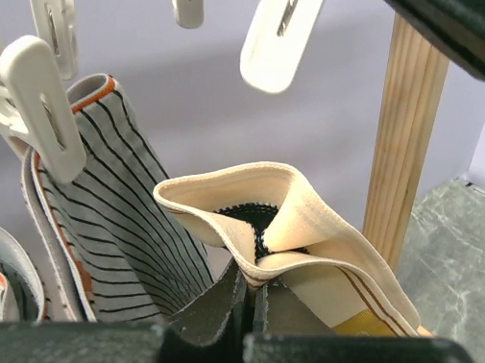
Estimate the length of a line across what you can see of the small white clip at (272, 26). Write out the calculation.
True size: about 1.5 cm
Edge pixels: (253, 19), (306, 41)
Size in pixels = sqrt((306 - 253)^2 + (41 - 19)^2) = 57 px
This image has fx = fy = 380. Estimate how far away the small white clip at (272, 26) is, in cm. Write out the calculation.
Distance = focal length * true size / size in pixels = 380 * 1.5 / 57 = 10.0 cm
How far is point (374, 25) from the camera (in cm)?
45.6
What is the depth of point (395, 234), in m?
0.395
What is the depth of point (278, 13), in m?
0.094
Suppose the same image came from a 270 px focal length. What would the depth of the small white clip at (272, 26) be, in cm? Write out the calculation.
Distance = focal length * true size / size in pixels = 270 * 1.5 / 57 = 7.1 cm
